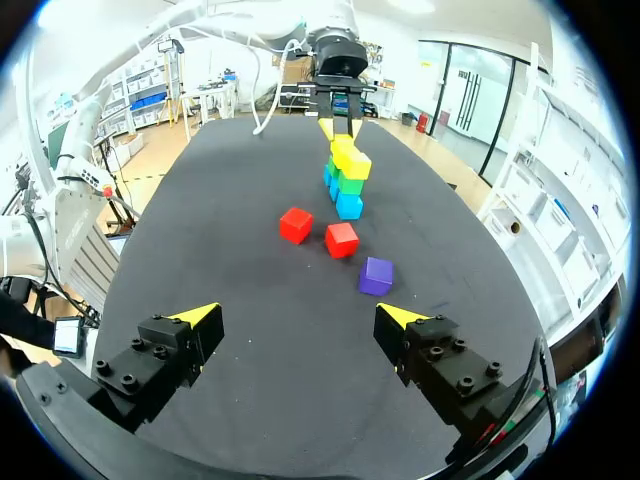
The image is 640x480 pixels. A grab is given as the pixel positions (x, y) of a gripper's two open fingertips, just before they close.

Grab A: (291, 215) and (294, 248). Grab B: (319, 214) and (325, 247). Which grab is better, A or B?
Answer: A

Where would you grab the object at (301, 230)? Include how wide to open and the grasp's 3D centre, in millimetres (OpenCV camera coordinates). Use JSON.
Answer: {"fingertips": [[268, 234], [321, 224]], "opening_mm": 73, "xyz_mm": [-14, -5, 275]}

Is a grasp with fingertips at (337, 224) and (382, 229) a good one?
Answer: No

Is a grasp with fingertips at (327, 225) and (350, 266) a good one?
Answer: Yes

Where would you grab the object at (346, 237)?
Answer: [[317, 249], [360, 240]]

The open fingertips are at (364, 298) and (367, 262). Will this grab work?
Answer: Yes

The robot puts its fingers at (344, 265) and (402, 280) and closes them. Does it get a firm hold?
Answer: Yes

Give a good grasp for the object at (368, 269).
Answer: [[351, 275], [394, 285]]

